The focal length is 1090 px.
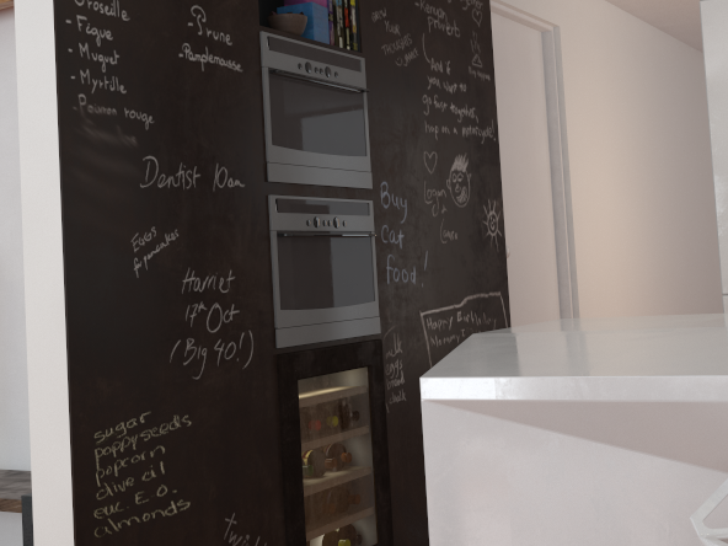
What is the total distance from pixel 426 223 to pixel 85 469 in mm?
1833

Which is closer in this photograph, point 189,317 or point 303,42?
point 189,317

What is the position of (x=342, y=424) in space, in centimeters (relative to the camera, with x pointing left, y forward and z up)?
(7, 358, -49)

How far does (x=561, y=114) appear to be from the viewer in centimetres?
543

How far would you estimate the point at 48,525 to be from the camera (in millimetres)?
2690

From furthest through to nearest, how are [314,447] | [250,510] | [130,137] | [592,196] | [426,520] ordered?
[592,196], [426,520], [314,447], [250,510], [130,137]

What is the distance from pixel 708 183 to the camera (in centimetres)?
763

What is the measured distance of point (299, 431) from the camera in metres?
3.37

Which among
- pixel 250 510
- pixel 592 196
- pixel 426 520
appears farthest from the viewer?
pixel 592 196

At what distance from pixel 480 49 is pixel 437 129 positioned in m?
0.58

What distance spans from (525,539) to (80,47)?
1.73m

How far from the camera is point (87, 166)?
8.91ft

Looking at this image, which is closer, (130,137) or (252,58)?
(130,137)

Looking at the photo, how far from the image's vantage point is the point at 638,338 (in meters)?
1.85

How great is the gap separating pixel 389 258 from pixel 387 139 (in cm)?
43

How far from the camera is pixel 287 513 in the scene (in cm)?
331

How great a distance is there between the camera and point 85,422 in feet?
8.78

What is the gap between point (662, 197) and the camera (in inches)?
263

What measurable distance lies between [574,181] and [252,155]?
8.55 ft

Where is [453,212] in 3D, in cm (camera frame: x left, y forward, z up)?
(-36, 432, 24)

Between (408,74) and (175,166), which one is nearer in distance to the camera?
(175,166)

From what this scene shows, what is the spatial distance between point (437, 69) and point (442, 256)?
742mm

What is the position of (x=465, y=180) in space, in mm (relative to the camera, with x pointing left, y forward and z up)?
(-415, 4425, 379)
